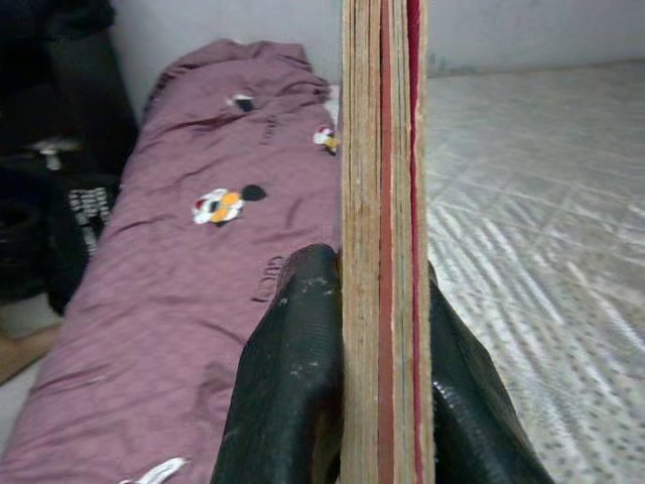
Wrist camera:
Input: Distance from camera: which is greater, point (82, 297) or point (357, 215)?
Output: point (82, 297)
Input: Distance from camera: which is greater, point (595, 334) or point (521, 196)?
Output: point (521, 196)
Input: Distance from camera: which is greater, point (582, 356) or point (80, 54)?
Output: point (80, 54)
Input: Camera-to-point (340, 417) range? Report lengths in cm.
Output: 6.3 cm
